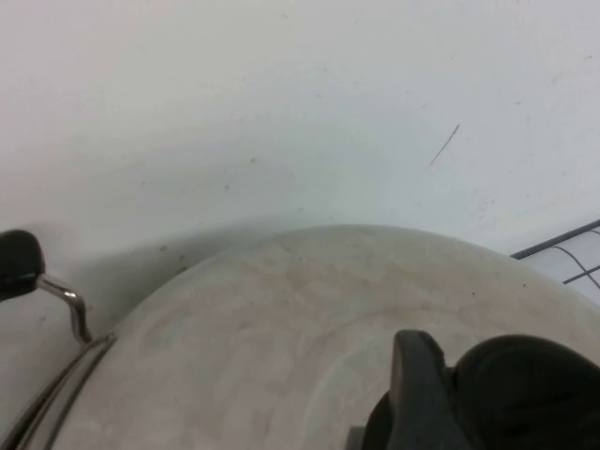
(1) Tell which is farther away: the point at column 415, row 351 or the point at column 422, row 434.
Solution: It's the point at column 415, row 351.
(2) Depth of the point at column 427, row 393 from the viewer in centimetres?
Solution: It's 8.6 cm away.
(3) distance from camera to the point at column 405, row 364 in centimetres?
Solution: Somewhere near 9.7 cm.
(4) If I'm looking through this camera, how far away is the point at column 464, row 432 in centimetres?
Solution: I'd estimate 7.7 cm.
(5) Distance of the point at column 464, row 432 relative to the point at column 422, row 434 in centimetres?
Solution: The distance is about 0.6 cm.
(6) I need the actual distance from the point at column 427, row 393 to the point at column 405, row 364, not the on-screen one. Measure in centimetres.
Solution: Approximately 1.1 cm.
